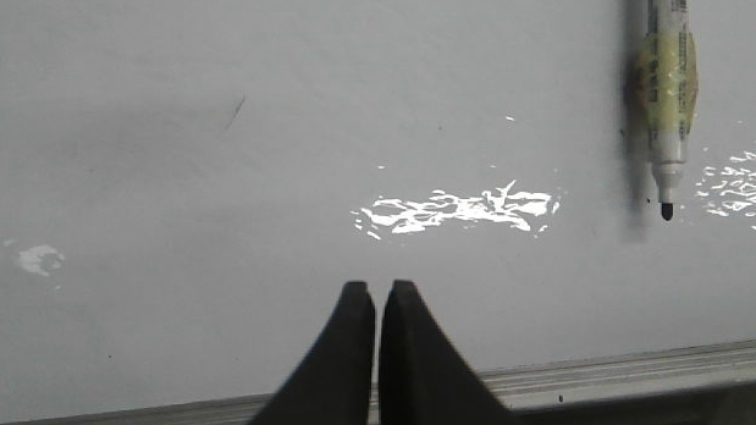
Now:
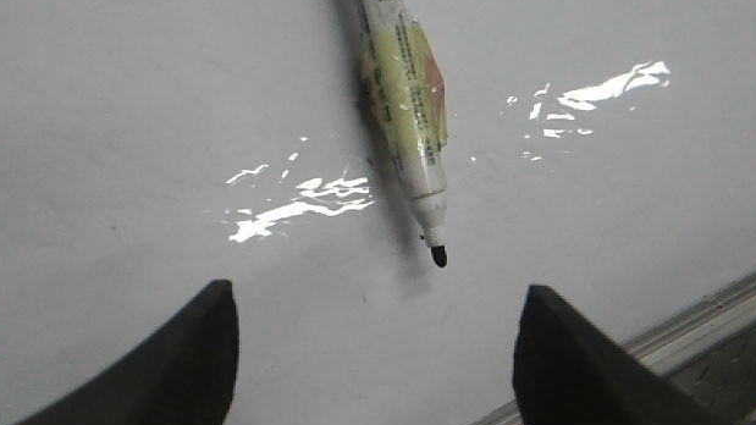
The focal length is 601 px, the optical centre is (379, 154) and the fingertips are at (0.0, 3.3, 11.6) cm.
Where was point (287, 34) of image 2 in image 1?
[585, 24]
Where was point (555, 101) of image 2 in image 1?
out of view
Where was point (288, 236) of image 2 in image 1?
[544, 174]
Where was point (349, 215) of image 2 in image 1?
[596, 169]
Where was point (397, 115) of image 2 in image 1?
[663, 98]
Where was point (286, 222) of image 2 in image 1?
[544, 164]
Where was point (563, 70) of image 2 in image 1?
out of view
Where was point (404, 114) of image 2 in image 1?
[670, 98]
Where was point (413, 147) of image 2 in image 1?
[670, 124]
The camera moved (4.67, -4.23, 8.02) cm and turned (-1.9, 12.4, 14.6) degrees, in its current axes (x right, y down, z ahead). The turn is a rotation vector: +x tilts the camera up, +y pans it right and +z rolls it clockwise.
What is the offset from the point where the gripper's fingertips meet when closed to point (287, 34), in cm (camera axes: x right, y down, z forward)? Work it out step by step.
Match in image 1: (585, 24)
Lens distortion: small
Corrected for the turn = (585, 24) rotated by (1.9, -12.4, -14.6) degrees = (410, -21)
Disparity in x = 410 − 287 = 123 px
Pixels from centre = 410 − 379 = 31 px
Depth = (focal length × move right − pixels from centre × move ahead) ÷ disparity = (601 × 4.67 − 31 × 8.02) ÷ 123 = (2806.67 − 248.62) ÷ 123 = 2558.05 ÷ 123 = 20.8 cm
Right of the camera = (x − centre x) × depth ÷ focal length = (287 − 379) × 20.8 ÷ 601 = -3.2 cm
Down from the camera = (y − centre y) × depth ÷ focal length = (34 − 154) × 20.8 ÷ 601 = -4.2 cm
From the fingertips = (right, down, depth) − fingertips = (-3.2, -4.2, 20.8) − (0.0, 3.3, 11.6) = (-3.2, -7.5, 9.2) cm
If I closed now, would that point be between the fingertips? no
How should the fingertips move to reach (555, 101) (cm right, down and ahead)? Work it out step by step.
Match in image 1: out of view, so can't triangulate
Depth by eye ≈ 23.6 cm
Right of the camera = (x − centre x) × depth ÷ focal length = (555 − 379) × 23.6 ÷ 601 = 6.9 cm
Down from the camera = (y − centre y) × depth ÷ focal length = (101 − 154) × 23.6 ÷ 601 = -2.1 cm
From the fingertips = (right, down, depth) − fingertips = (6.9, -2.1, 23.6) − (0.0, 3.3, 11.6) = (6.9, -5.4, 12.0) cm
If I closed now, would that point be between the fingertips? no
